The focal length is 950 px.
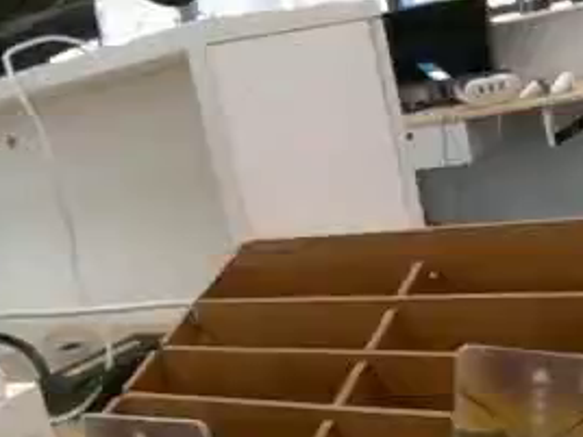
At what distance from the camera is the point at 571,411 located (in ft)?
0.794

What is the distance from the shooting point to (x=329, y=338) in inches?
13.30

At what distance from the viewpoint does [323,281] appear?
36.3 centimetres

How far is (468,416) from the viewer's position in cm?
25.8

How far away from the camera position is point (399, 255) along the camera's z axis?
34.5 cm
